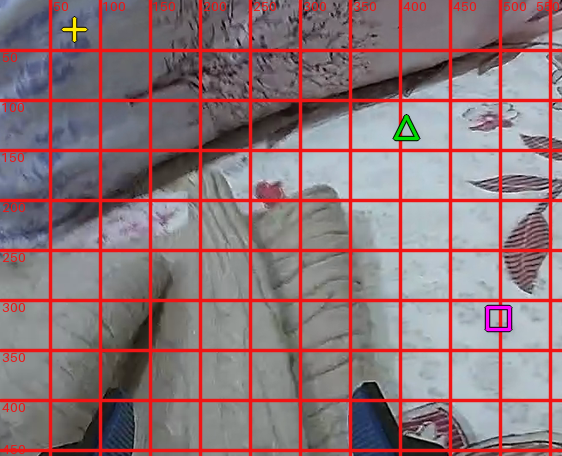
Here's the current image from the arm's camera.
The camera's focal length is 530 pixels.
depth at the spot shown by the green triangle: 26.3 cm
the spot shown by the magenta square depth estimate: 17.3 cm
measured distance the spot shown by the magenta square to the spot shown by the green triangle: 12.3 cm
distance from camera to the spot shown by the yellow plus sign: 24.6 cm
